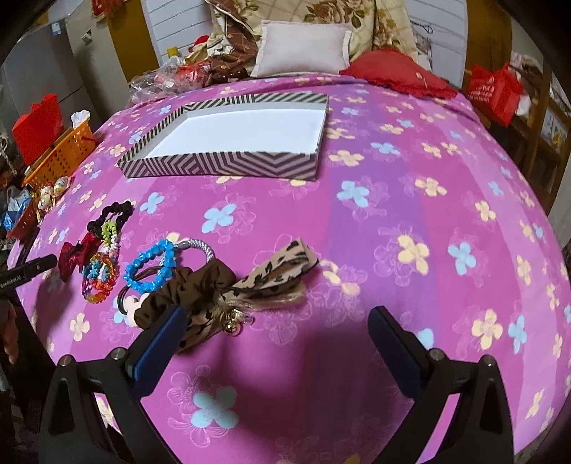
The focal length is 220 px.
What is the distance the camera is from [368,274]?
0.165 m

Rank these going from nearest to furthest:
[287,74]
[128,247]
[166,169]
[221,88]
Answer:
[128,247] → [166,169] → [221,88] → [287,74]

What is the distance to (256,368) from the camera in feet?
0.443

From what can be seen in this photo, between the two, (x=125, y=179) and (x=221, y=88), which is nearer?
(x=125, y=179)

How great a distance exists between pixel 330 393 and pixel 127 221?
29.7cm

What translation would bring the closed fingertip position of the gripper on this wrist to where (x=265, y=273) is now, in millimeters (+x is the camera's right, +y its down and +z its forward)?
(-7, -18, 10)

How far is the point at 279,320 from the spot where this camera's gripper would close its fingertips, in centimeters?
3.1

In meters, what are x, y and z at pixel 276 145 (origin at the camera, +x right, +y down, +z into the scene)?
(0.001, -0.140, 0.288)

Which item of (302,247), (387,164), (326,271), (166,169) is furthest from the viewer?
(166,169)

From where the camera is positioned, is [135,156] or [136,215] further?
[135,156]

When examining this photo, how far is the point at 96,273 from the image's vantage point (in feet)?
0.646

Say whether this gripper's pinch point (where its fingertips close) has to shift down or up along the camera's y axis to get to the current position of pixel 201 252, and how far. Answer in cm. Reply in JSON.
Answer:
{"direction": "up", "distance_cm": 2.9}

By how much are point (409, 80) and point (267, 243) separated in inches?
26.13

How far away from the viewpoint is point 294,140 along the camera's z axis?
291 millimetres

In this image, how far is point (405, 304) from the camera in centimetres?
14.5

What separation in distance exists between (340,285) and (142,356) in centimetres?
14.3

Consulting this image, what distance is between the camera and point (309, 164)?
0.219m

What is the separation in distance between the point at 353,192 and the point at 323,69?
763mm

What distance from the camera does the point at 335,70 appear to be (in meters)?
0.628

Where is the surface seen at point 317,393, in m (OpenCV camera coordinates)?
(0.028, 0.100, 0.120)

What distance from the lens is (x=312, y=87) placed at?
1.518 ft

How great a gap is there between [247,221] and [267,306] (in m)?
0.089

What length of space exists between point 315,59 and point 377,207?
812mm

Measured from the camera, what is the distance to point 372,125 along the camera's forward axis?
0.310m

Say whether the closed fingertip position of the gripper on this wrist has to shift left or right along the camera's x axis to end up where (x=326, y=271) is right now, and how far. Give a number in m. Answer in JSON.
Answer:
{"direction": "right", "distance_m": 0.040}

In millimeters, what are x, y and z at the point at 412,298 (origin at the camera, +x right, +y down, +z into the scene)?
(109, 44, 146)

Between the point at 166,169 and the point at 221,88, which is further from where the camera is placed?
the point at 221,88
